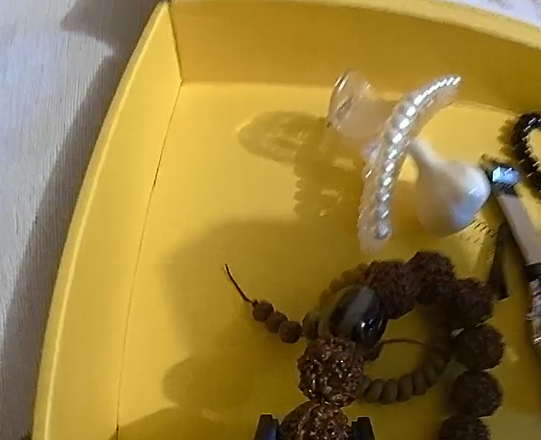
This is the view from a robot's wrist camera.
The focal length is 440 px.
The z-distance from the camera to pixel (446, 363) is 6.0in.
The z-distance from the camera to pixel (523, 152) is 8.2in.
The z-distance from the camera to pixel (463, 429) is 5.2in.
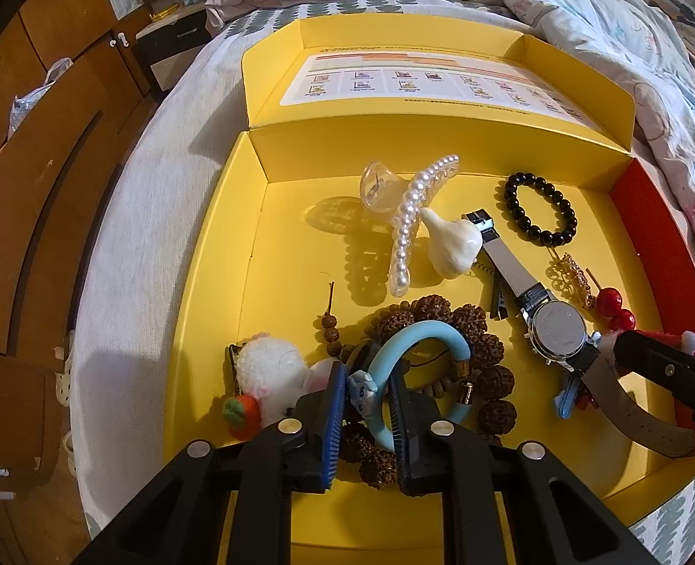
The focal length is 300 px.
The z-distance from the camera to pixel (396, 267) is 5.9in.
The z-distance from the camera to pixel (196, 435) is 4.5in.
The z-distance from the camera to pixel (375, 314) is 6.5in.
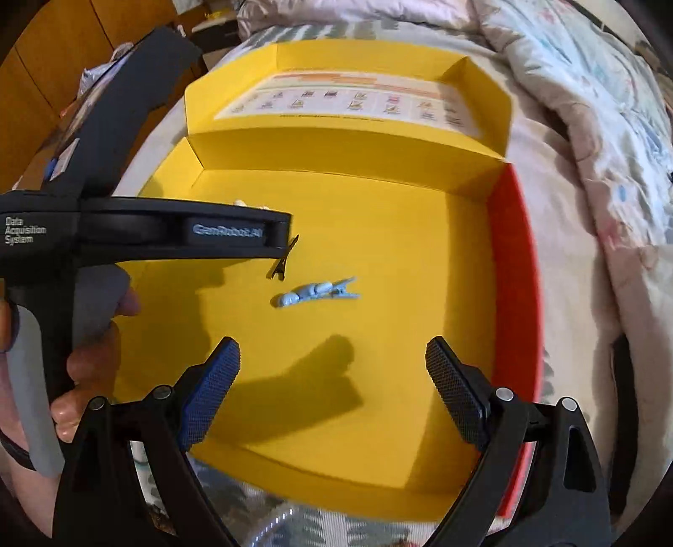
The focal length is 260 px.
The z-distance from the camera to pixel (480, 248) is 7.5in.
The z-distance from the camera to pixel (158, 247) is 3.0in.
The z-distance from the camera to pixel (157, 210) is 2.8in.
